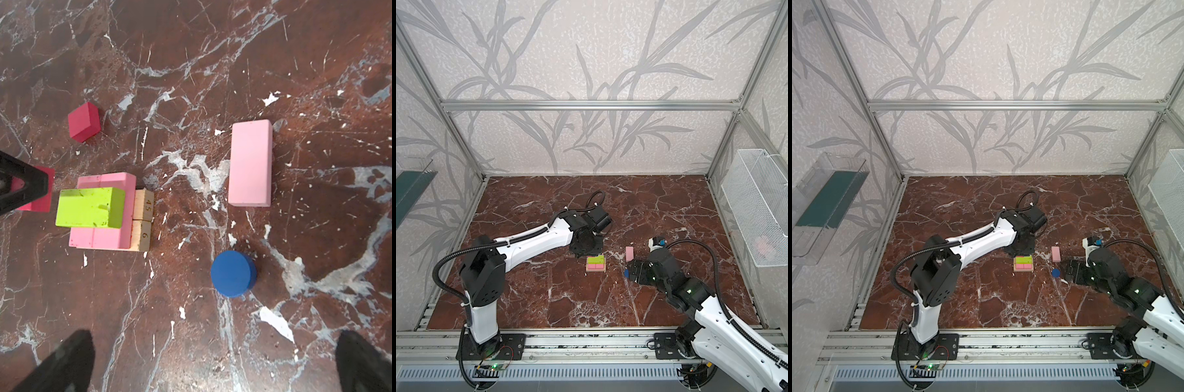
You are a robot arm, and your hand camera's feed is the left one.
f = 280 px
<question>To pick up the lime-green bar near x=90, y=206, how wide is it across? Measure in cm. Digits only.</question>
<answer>3.0</answer>
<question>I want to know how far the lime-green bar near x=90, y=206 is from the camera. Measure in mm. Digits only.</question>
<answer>224</answer>
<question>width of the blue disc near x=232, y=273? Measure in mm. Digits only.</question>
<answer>33</answer>
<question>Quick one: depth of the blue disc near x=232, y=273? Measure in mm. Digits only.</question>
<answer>194</answer>
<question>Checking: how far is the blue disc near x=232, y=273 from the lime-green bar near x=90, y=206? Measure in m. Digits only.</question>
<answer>0.125</answer>
